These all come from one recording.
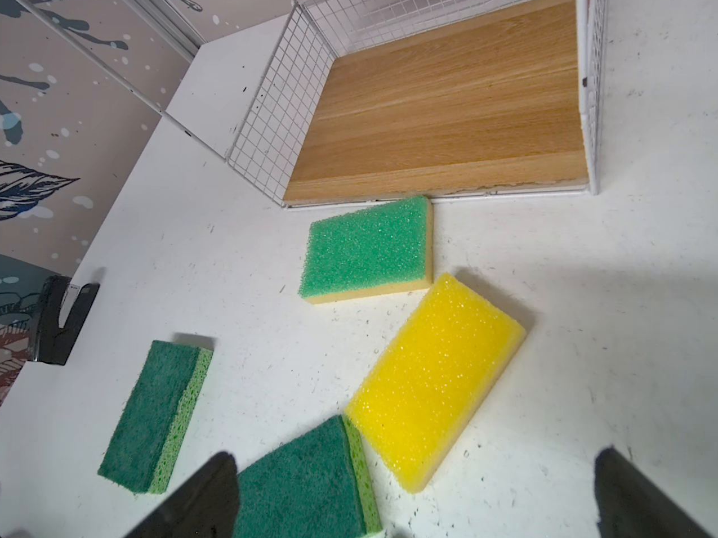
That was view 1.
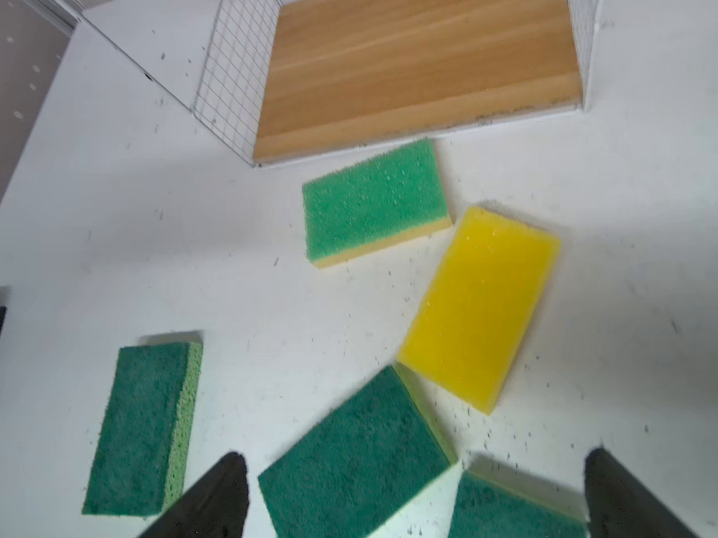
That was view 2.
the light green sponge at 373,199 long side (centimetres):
11.6
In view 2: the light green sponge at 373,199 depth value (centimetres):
30.0
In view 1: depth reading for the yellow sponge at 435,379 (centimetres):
24.2
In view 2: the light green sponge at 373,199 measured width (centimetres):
7.2
